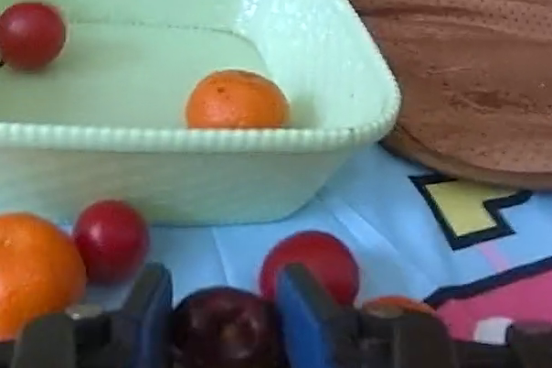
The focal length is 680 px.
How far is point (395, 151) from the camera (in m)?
0.273
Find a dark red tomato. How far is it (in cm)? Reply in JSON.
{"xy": [228, 340], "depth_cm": 14.1}
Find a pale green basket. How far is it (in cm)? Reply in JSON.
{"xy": [127, 134], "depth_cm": 17.4}
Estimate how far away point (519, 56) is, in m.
0.340
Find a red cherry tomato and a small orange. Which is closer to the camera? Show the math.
Red cherry tomato: at (31, 36), depth ≈ 26.9 cm
Small orange: at (237, 102), depth ≈ 23.2 cm
Comparison: 23.2 < 26.9
Closer: small orange
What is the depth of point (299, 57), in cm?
29.3
